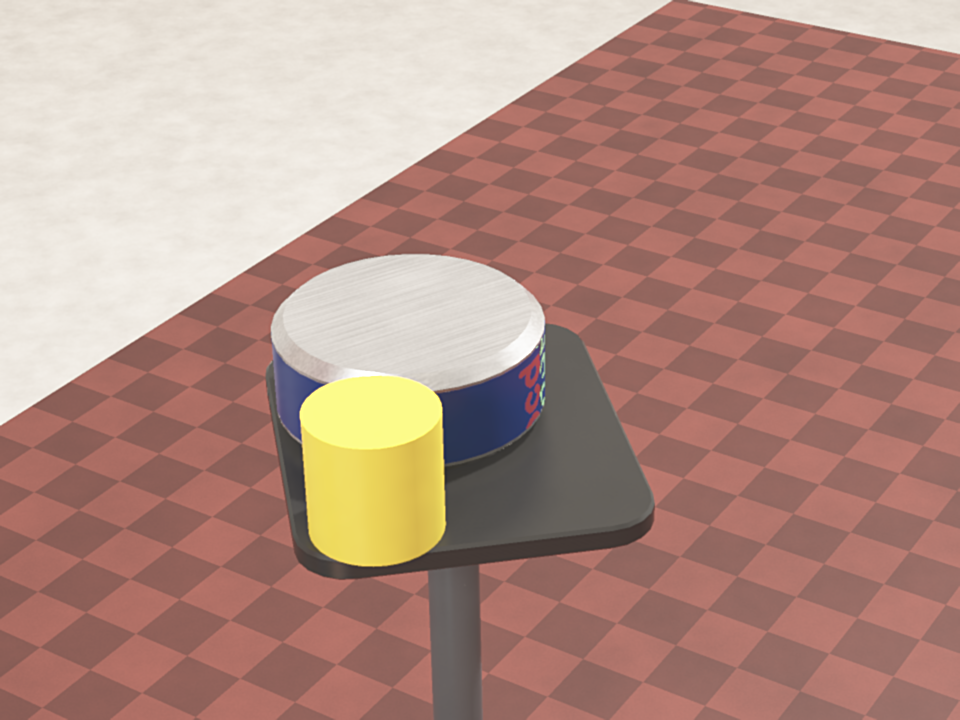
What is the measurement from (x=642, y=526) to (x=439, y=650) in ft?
0.359

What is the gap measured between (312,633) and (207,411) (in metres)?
0.200

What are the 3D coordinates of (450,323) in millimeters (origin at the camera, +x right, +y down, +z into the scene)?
(-9, -11, 616)

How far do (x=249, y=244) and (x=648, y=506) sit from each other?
2.371 metres

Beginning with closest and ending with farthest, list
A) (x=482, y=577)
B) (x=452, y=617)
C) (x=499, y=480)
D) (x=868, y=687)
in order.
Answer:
(x=499, y=480)
(x=452, y=617)
(x=868, y=687)
(x=482, y=577)

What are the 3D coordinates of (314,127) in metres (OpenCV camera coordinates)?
(-0.270, -0.379, 3.283)

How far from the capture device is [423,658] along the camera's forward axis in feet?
2.843

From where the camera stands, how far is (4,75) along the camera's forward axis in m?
3.503

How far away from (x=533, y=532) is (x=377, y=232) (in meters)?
0.659

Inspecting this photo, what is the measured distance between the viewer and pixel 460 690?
672mm

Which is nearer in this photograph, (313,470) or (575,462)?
(313,470)

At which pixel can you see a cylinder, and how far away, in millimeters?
(374, 469), 551 millimeters

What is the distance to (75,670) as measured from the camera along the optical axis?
86.4 cm

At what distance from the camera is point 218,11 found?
12.331 feet

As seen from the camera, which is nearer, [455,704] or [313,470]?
[313,470]

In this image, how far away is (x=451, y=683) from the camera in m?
0.670

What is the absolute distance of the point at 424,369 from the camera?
1.944 ft

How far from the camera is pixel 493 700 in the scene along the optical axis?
2.761 ft
